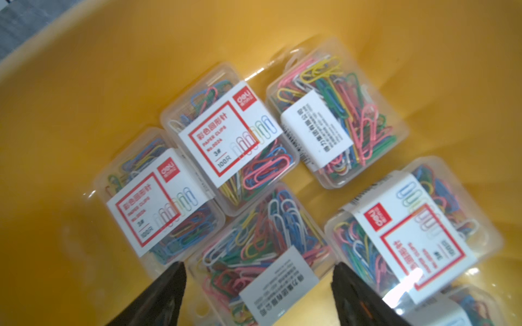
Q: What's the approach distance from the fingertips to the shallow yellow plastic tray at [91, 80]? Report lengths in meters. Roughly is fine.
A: approx. 0.02 m
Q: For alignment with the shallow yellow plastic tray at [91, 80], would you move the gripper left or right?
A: left
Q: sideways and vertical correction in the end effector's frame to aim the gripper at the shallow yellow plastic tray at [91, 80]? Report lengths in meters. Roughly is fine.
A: 0.07 m left and 0.08 m up
